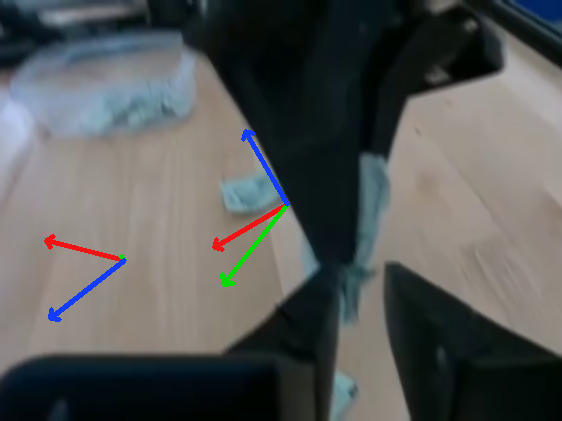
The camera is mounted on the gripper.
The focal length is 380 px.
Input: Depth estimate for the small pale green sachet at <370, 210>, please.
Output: 11.7 cm
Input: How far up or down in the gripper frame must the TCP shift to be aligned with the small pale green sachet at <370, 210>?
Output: 1.5 cm up
